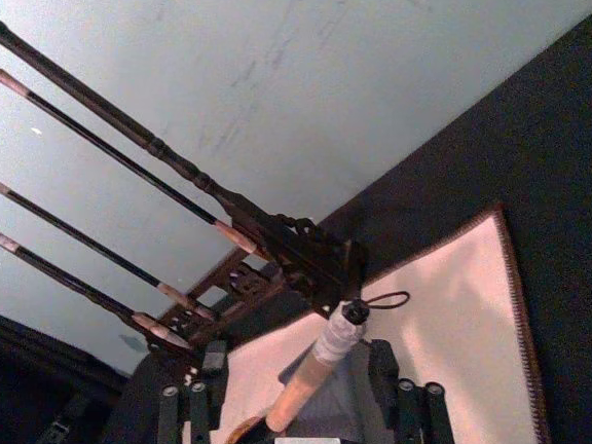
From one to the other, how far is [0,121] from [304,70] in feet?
1.38

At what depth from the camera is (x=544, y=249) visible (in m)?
0.23

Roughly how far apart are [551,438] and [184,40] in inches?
16.28

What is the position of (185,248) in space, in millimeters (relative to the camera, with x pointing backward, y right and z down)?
(-629, -174, 41)

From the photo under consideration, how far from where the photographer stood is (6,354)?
93.9 cm

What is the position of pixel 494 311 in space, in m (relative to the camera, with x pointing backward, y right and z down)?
(-0.225, 0.109, 0.050)

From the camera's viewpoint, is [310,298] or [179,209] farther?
[179,209]

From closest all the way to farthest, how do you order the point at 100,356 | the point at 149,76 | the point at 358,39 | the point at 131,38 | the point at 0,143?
1. the point at 358,39
2. the point at 131,38
3. the point at 149,76
4. the point at 0,143
5. the point at 100,356

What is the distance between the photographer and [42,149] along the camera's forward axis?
21.20 inches

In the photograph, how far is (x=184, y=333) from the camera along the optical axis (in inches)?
18.26

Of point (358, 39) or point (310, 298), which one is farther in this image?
point (358, 39)

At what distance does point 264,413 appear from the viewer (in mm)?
362

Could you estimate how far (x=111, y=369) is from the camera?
1.05 m

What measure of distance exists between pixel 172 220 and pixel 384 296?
1.239ft

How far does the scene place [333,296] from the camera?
324 millimetres

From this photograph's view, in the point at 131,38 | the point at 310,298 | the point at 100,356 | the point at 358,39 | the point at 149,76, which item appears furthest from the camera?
the point at 100,356

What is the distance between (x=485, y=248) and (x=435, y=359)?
0.248 feet

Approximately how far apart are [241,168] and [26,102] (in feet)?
0.92

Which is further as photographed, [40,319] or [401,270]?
[40,319]

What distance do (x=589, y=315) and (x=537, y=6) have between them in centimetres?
25.5

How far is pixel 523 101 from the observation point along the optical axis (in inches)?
12.49

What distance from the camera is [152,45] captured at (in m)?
0.41

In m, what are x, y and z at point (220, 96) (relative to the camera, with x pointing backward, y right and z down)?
(-0.432, -0.081, -0.135)
